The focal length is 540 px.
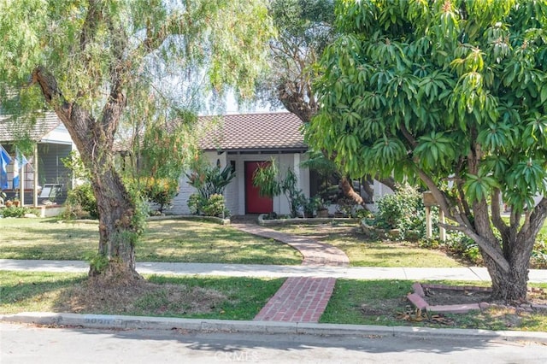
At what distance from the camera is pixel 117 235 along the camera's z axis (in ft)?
28.1

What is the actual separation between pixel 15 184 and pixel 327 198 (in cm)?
1286

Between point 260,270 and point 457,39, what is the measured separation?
595 centimetres

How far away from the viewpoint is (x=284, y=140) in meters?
21.7

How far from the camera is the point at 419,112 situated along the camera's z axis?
6617mm

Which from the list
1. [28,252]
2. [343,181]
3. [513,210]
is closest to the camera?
[513,210]

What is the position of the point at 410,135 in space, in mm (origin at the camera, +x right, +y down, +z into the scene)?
(1875, -637, 7332)

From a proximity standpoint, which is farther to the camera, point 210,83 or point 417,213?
point 417,213

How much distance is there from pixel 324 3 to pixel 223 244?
695 centimetres

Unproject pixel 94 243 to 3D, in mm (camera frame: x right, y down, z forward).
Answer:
(-4745, 1642, 14219)

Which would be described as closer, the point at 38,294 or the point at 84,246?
the point at 38,294

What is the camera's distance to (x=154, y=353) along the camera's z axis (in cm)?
625

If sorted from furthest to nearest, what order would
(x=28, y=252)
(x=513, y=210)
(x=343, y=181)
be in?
(x=343, y=181), (x=28, y=252), (x=513, y=210)

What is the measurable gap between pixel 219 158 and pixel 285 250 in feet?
30.9

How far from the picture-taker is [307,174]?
2188 centimetres

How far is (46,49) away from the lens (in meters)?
7.57

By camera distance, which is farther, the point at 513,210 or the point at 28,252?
the point at 28,252

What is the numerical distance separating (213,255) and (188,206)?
362 inches

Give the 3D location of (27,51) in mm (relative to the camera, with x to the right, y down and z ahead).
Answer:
(-3336, -1770, 7285)

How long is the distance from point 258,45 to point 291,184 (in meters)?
11.3

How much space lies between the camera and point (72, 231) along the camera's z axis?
17078mm

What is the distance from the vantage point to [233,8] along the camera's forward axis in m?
8.45

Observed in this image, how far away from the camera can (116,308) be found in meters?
7.98
